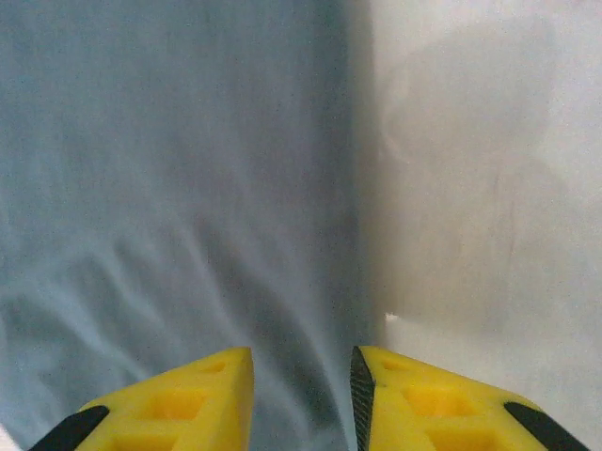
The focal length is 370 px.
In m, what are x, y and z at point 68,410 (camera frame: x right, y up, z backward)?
(-0.119, -0.096, -0.190)

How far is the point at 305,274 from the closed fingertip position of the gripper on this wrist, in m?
0.03

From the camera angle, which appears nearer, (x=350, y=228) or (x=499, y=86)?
(x=499, y=86)

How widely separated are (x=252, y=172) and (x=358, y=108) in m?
0.03

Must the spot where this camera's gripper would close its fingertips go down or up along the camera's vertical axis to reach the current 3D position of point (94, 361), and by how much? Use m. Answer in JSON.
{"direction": "down", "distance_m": 0.027}

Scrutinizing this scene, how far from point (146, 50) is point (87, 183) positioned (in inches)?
2.15

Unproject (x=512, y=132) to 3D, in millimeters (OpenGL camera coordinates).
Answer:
(46, 20, -78)

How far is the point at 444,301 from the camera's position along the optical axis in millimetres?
96

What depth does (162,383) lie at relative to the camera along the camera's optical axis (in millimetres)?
72

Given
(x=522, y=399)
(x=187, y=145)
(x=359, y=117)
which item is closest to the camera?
(x=522, y=399)

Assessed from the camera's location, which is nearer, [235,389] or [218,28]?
[235,389]

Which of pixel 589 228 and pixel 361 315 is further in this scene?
pixel 361 315

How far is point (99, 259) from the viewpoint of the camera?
0.469 feet

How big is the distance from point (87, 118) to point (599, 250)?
0.483ft

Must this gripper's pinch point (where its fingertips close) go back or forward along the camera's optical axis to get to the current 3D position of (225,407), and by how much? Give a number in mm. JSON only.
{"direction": "back", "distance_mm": 29}

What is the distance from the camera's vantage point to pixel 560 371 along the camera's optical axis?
0.09 metres

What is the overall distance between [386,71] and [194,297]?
0.310 feet

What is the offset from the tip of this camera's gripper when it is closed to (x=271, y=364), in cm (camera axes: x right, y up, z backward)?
(-1.0, -1.2, -3.3)

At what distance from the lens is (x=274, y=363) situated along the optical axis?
0.12 meters

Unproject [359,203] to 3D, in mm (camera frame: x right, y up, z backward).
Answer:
(16, 6, -96)

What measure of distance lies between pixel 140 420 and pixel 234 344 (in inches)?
2.75

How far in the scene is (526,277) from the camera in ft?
0.28

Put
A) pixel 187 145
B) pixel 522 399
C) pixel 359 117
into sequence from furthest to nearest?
1. pixel 187 145
2. pixel 359 117
3. pixel 522 399

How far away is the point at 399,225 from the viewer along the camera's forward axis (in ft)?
0.31

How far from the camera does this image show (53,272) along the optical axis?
157 millimetres

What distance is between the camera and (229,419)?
67mm
